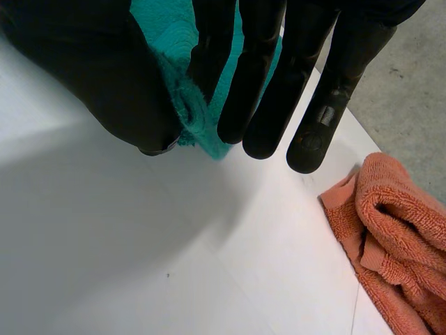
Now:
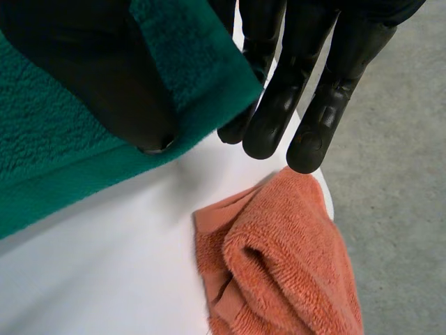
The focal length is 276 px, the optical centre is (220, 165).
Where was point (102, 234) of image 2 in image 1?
[276, 210]
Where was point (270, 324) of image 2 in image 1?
[414, 263]
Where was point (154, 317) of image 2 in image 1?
[323, 268]
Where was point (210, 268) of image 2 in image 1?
[347, 233]
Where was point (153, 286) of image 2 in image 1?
[315, 247]
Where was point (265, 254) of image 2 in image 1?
[397, 204]
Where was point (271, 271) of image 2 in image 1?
[405, 217]
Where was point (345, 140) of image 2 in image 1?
[406, 127]
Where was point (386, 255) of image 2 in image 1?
out of view
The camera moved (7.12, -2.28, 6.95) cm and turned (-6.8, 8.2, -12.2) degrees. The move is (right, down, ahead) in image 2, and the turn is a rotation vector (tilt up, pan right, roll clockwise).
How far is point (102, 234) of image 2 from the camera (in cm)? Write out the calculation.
Same point in image 1: (276, 210)
Lens distortion: small
With the camera's turn undone = (276, 210) rotated by (6.8, -8.2, 12.2) degrees = (229, 183)
Disparity in x = 229 - 102 = 127 px
Pixels from centre = 229 - 220 = 9 px
Depth = (focal length · move right - pixels from centre · move ahead) / disparity = (276 · 7.12 - 9 · 6.95) / 127 = (1965.12 - 62.55) / 127 = 1902.57 / 127 = 15.0 cm
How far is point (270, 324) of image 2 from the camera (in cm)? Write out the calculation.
Same point in image 1: (414, 263)
Lens distortion: small
With the camera's turn undone = (414, 263) rotated by (6.8, -8.2, 12.2) degrees = (336, 252)
Disparity in y = 252 - 324 = -72 px
Pixels from centre = 252 - 165 = 87 px
Depth = (focal length · move down - pixels from centre · move ahead) / disparity = (276 · (-2.28) - 87 · 6.95) / (-72) = (-629.28 - 604.65) / (-72) = -1233.93 / (-72) = 17.1 cm
